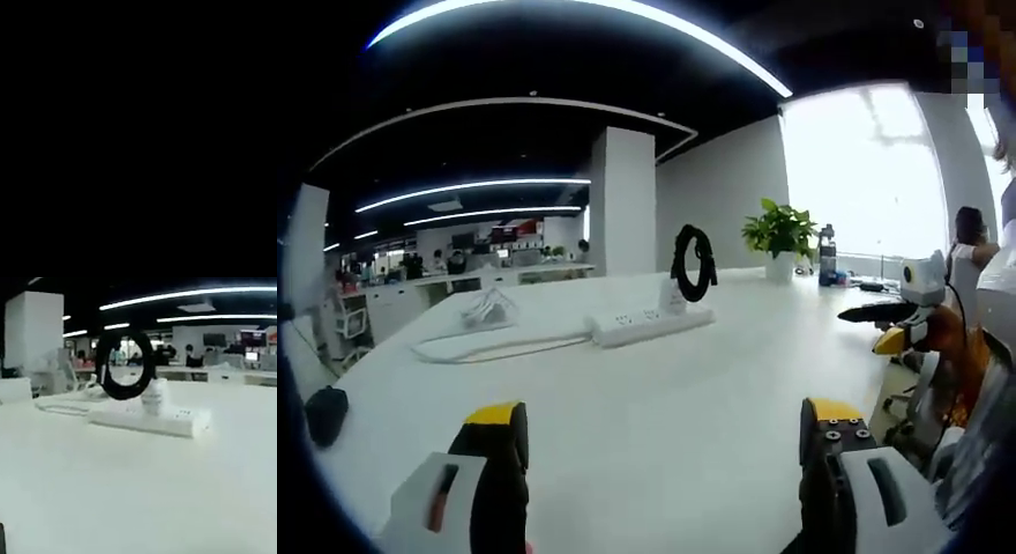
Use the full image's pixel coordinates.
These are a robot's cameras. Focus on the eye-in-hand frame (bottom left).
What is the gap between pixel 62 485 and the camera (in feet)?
0.70

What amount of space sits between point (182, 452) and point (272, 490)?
124 mm

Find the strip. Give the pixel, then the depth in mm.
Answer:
[149,418], 367 mm

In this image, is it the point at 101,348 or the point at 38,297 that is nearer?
the point at 101,348

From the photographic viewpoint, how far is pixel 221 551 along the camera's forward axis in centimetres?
12.4

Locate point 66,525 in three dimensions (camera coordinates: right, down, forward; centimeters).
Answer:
(-5.1, 7.8, 15.4)

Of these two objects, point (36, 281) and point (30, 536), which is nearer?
point (30, 536)

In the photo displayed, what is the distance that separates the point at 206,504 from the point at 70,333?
616.1cm

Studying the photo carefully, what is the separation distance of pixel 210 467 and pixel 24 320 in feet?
17.43

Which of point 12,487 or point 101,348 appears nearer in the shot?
point 12,487

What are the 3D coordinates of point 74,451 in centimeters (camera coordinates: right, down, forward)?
(-8.1, 4.5, 29.9)

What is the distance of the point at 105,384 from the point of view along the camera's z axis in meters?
0.30

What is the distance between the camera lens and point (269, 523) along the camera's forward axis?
14.2 cm

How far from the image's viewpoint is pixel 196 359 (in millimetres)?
3319

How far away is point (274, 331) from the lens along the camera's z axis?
462.5 centimetres

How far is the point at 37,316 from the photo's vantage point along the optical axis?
466.6 cm

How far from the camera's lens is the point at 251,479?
20.9 centimetres

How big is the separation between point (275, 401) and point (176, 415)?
435 mm
